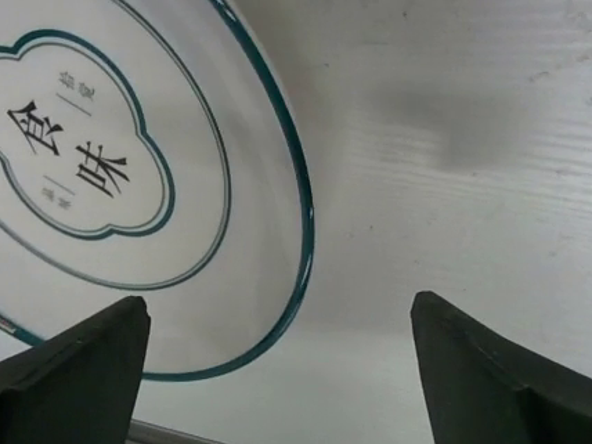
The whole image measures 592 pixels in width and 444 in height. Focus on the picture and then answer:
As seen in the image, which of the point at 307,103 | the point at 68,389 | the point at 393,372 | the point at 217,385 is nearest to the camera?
the point at 68,389

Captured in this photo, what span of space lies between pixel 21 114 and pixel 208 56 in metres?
0.086

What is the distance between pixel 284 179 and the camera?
19.6 cm

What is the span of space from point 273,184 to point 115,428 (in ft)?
0.336

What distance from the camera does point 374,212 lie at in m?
0.194

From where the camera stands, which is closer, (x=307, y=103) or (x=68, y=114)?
(x=307, y=103)

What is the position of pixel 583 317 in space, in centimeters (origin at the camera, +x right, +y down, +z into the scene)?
(10.2, 3.4, 19.3)

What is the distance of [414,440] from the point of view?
0.253m

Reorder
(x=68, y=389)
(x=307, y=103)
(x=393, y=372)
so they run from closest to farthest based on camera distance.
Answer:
(x=68, y=389), (x=307, y=103), (x=393, y=372)

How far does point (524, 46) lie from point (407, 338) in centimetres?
12.0

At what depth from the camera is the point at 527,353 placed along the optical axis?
97 millimetres

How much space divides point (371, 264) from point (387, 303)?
1.9 centimetres

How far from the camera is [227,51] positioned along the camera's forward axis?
0.579 feet

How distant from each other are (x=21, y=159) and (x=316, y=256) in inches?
5.05

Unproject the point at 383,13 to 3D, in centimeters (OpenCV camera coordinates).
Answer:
(2.5, -6.0, 15.8)

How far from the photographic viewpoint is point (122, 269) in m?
0.244

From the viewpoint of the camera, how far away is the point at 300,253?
0.692 ft

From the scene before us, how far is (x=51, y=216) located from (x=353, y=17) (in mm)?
157

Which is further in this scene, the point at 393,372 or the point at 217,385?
the point at 217,385

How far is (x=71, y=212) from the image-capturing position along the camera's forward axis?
9.21 inches

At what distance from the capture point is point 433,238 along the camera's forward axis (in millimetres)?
193

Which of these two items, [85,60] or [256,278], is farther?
[256,278]

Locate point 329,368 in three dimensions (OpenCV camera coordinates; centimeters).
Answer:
(1.5, 6.5, 24.3)
